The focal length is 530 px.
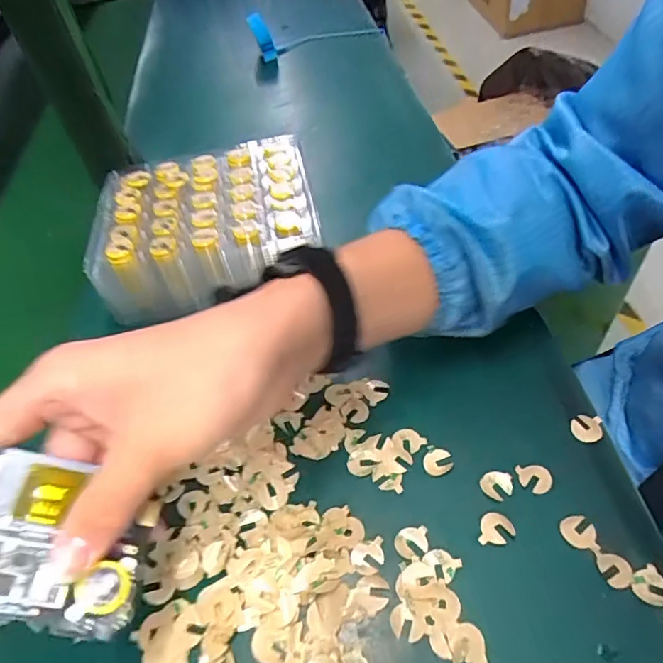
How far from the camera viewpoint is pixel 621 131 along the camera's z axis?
29.7cm

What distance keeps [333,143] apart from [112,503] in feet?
1.69

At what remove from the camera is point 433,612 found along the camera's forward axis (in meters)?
0.26

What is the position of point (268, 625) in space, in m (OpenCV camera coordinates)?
(-0.032, 0.148, 0.265)

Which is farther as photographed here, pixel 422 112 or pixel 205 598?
pixel 422 112

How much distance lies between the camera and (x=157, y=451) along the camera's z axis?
214mm

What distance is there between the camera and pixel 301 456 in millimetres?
329

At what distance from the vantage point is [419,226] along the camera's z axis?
0.30m

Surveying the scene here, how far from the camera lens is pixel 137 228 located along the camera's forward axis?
16.10 inches

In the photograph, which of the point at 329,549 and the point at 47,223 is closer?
the point at 329,549

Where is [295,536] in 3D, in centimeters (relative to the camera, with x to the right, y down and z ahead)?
(-2.0, 11.4, 29.3)

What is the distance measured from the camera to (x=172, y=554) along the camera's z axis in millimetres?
295

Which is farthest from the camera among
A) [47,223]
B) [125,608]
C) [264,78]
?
[264,78]

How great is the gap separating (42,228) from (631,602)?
61.1 centimetres

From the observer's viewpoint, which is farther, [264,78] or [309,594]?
[264,78]

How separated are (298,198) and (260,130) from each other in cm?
29.0

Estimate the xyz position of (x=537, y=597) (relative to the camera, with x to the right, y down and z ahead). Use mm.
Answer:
(104, 133, 264)

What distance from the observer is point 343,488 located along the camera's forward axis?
12.28 inches

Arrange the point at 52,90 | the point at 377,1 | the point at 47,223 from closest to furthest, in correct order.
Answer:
1. the point at 52,90
2. the point at 47,223
3. the point at 377,1

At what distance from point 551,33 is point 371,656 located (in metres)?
2.86

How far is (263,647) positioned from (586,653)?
154 millimetres

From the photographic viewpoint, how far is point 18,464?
233 mm

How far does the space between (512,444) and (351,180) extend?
1.279 ft
